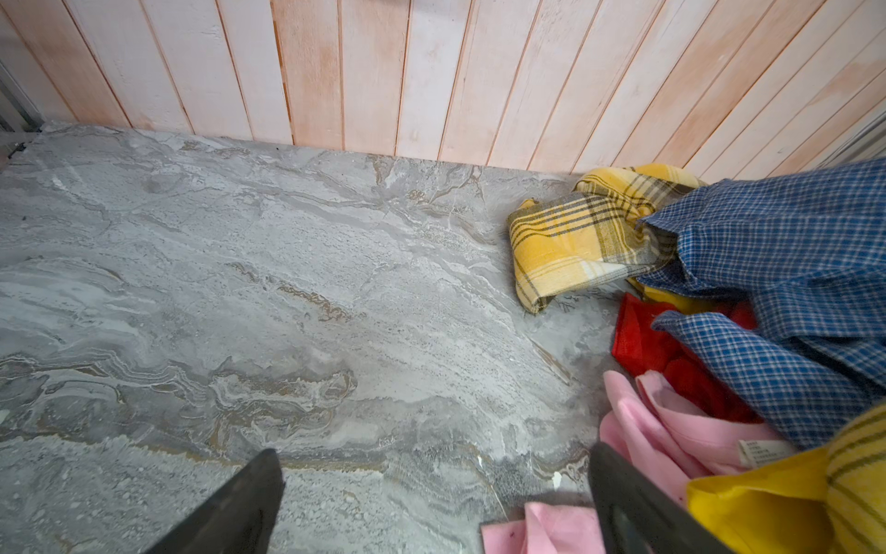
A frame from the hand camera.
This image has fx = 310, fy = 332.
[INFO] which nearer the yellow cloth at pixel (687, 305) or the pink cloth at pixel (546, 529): pink cloth
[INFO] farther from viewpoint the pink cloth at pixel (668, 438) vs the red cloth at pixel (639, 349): red cloth
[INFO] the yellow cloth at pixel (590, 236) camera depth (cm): 31.2
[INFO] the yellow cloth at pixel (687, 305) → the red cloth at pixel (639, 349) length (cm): 6.8
